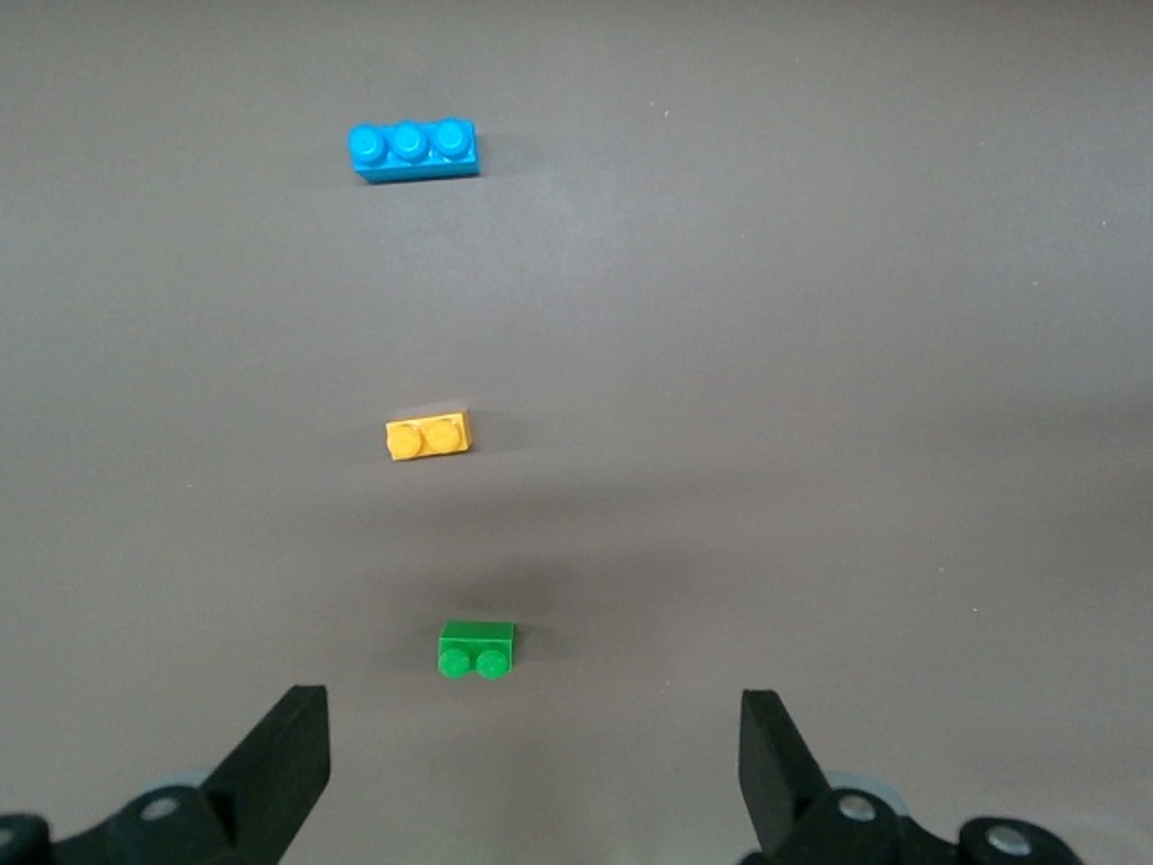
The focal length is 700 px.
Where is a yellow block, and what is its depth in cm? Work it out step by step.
Position in the image: (442, 433)
Opposite edges: (386, 442), (468, 431)
Span in pixels = sqrt((468 - 386)^2 + (442 - 431)^2) = 83 px
Actual span: about 6.6 cm
Distance from the camera = focal length * actual span / span in pixels = 700 * 6.6 / 83 = 55.7 cm
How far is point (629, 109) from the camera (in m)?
0.57
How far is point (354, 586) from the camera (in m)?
0.62
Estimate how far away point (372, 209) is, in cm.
57.5
